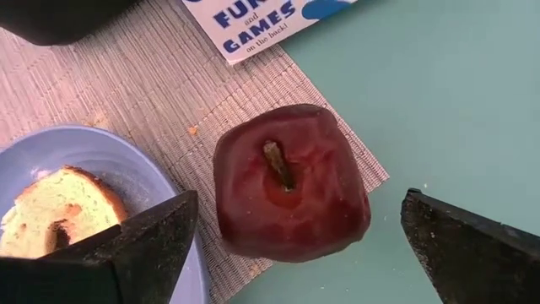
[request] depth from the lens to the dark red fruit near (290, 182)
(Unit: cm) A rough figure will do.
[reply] about 9 cm
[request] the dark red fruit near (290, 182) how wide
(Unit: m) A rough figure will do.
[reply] about 0.05 m
